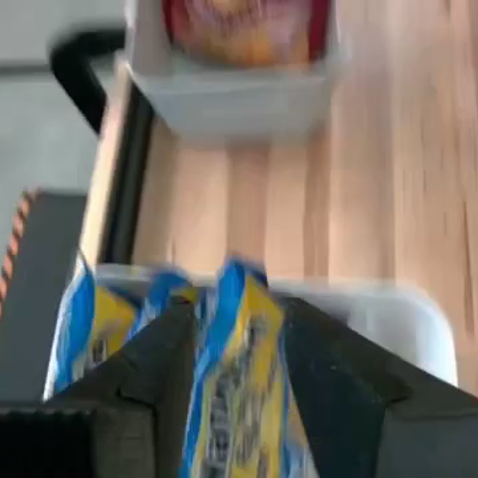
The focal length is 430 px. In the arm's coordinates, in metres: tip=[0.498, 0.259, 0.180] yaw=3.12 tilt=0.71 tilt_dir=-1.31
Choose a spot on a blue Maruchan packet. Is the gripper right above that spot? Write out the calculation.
Blue Maruchan packet: pixel (246, 438)
Going straight down, the gripper lands at: (287, 362)
Gap right in the image ≈ -0.014 m
Gap up in the image ≈ -0.036 m
Image right, in the arm's axes = (cos(yaw), sin(yaw)) = (cos(3.12), sin(3.12)) = (-1.000, 0.022)
Image up, in the arm's axes = (-sin(yaw), cos(yaw)) = (-0.022, -1.000)
Move = gap right × image right + gap up × image up = -0.014 × (-1.000, 0.022) + (-0.036) × (-0.022, -1.000) = (0.015, 0.036) m
Goal = tip + move = (0.498, 0.259) + (0.015, 0.036) = (0.513, 0.295) m
Distance to move = √(0.015² + 0.036²) = 0.039 m
Lined up (within 0.02 m)? 0.039 ≥ 0.02, so no
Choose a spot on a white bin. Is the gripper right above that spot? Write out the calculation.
White bin: pixel (219, 105)
Going straight down, the gripper lands at: (287, 362)
Gap right in the image ≈ -0.033 m
Gap up in the image ≈ 0.167 m
Image right, in the arm's axes = (cos(yaw), sin(yaw)) = (cos(3.12), sin(3.12)) = (-1.000, 0.022)
Image up, in the arm's axes = (-sin(yaw), cos(yaw)) = (-0.022, -1.000)
Move = gap right × image right + gap up × image up = -0.033 × (-1.000, 0.022) + 0.167 × (-0.022, -1.000) = (0.029, -0.168) m
Goal = tip + move = (0.498, 0.259) + (0.029, -0.168) = (0.527, 0.091) m
Distance to move = √(0.029² + (-0.168)²) = 0.170 m
Lined up (within 0.02 m)? 0.170 ≥ 0.02, so no
